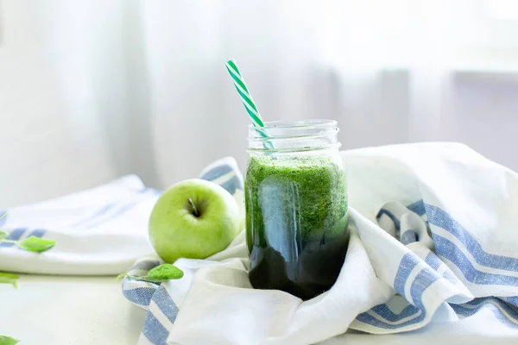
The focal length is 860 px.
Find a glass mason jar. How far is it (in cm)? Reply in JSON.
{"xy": [296, 206], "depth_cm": 60.5}
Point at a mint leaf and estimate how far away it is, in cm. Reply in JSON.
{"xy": [157, 274], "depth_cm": 62.8}
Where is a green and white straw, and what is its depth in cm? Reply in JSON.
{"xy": [247, 99], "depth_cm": 65.3}
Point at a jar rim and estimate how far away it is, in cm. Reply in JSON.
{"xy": [293, 135], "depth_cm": 61.3}
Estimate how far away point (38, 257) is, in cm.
77.3
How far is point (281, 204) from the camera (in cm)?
60.8
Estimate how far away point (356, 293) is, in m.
0.579
